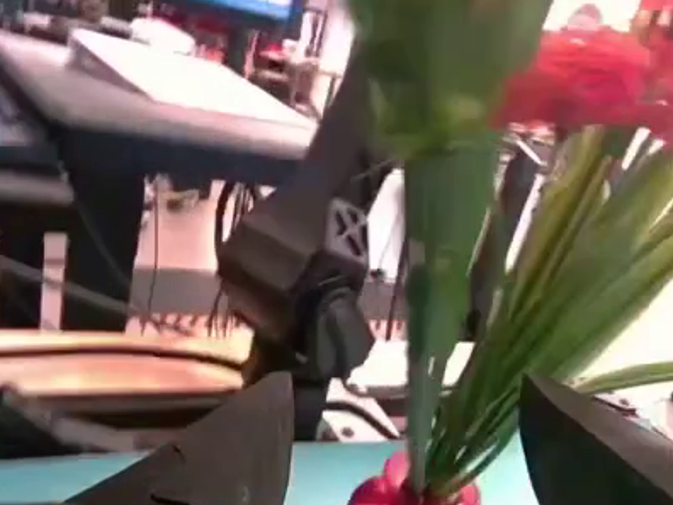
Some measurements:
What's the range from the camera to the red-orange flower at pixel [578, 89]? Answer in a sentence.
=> In camera coordinates, the red-orange flower at pixel [578, 89] has a depth of 11 centimeters.
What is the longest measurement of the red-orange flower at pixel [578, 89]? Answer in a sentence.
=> The estimated length of the red-orange flower at pixel [578, 89] is 3 centimeters.
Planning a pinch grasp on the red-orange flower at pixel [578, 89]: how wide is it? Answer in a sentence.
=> The red-orange flower at pixel [578, 89] has a width of 2 centimeters.
